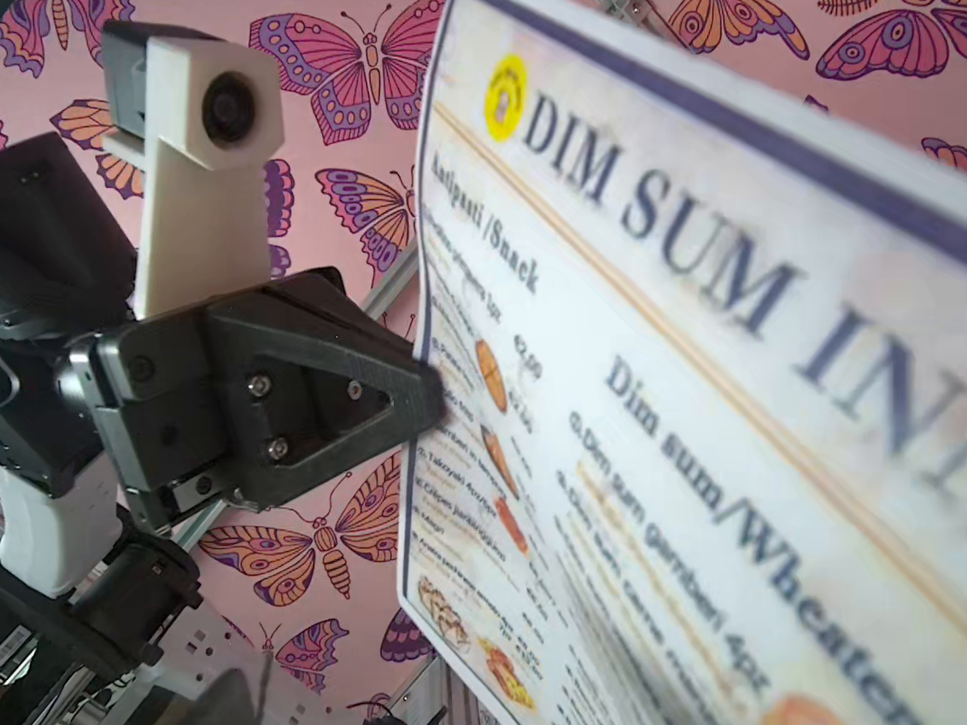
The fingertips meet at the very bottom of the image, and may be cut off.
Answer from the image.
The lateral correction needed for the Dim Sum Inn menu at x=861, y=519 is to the right.
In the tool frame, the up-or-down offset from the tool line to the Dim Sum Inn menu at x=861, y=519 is 5.4 cm up.
